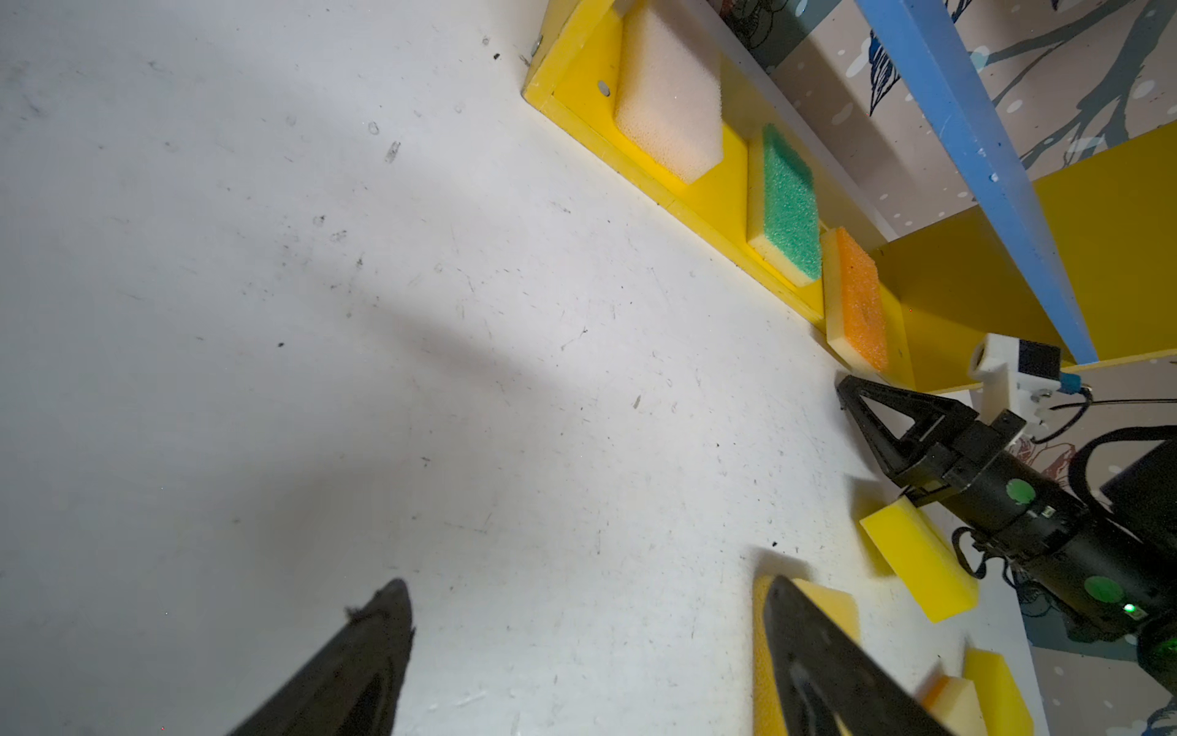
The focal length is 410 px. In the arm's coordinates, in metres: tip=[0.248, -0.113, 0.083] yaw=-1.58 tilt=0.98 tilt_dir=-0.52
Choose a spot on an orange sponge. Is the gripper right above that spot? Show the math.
Orange sponge: pixel (856, 330)
Where the gripper would land: (459, 569)
Gap right in the picture ≈ 0.325 m
Gap up in the picture ≈ 0.159 m
Picture right, in the arm's axes = (cos(yaw), sin(yaw)) = (cos(-1.58), sin(-1.58)) = (-0.009, -1.000)
Picture up, in the arm's axes = (-sin(yaw), cos(yaw)) = (1.000, -0.009)
Move = gap right * picture right + gap up * picture up = 0.325 * (-0.009, -1.000) + 0.159 * (1.000, -0.009) = (0.156, -0.326) m
Goal = tip + move = (0.248, -0.113) + (0.156, -0.326) = (0.404, -0.439) m
Distance to move = sqrt(0.156^2 + (-0.326)^2) = 0.361 m
Lined up (within 0.02 m)? 0.361 >= 0.02, so no
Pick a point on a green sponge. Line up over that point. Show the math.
Green sponge: pixel (782, 203)
Where the gripper would land: (459, 569)
Gap right in the picture ≈ 0.220 m
Gap up in the picture ≈ 0.233 m
Picture right, in the arm's axes = (cos(yaw), sin(yaw)) = (cos(-1.58), sin(-1.58)) = (-0.009, -1.000)
Picture up, in the arm's axes = (-sin(yaw), cos(yaw)) = (1.000, -0.009)
Move = gap right * picture right + gap up * picture up = 0.220 * (-0.009, -1.000) + 0.233 * (1.000, -0.009) = (0.231, -0.222) m
Goal = tip + move = (0.248, -0.113) + (0.231, -0.222) = (0.479, -0.335) m
Distance to move = sqrt(0.231^2 + (-0.222)^2) = 0.320 m
Lined up before moving (within 0.02 m)? 0.320 >= 0.02, so no
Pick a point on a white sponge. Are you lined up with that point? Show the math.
White sponge: pixel (668, 113)
Where the gripper would land: (459, 569)
Gap right in the picture ≈ 0.087 m
Gap up in the picture ≈ 0.227 m
Picture right, in the arm's axes = (cos(yaw), sin(yaw)) = (cos(-1.58), sin(-1.58)) = (-0.009, -1.000)
Picture up, in the arm's axes = (-sin(yaw), cos(yaw)) = (1.000, -0.009)
Move = gap right * picture right + gap up * picture up = 0.087 * (-0.009, -1.000) + 0.227 * (1.000, -0.009) = (0.226, -0.089) m
Goal = tip + move = (0.248, -0.113) + (0.226, -0.089) = (0.474, -0.202) m
Distance to move = sqrt(0.226^2 + (-0.089)^2) = 0.243 m
Lined up (within 0.02 m)? 0.243 >= 0.02, so no
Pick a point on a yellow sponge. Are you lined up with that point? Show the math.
Yellow sponge: pixel (913, 548)
Where the gripper would land: (459, 569)
Gap right in the picture ≈ 0.321 m
Gap up in the picture ≈ -0.003 m
Picture right, in the arm's axes = (cos(yaw), sin(yaw)) = (cos(-1.58), sin(-1.58)) = (-0.009, -1.000)
Picture up, in the arm's axes = (-sin(yaw), cos(yaw)) = (1.000, -0.009)
Move = gap right * picture right + gap up * picture up = 0.321 * (-0.009, -1.000) + (-0.003) * (1.000, -0.009) = (-0.006, -0.321) m
Goal = tip + move = (0.248, -0.113) + (-0.006, -0.321) = (0.242, -0.434) m
Distance to move = sqrt((-0.006)^2 + (-0.321)^2) = 0.321 m
Lined up (within 0.02 m)? 0.321 >= 0.02, so no
